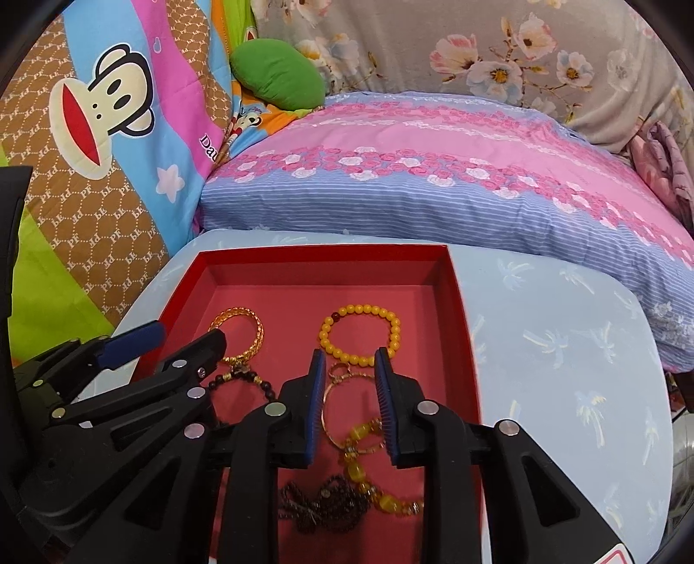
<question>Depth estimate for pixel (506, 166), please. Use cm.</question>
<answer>36.1 cm</answer>
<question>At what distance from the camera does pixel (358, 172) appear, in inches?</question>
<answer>13.8 in</answer>
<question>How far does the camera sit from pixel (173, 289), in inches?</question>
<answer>11.2 in</answer>
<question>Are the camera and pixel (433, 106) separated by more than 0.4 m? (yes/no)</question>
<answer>yes</answer>
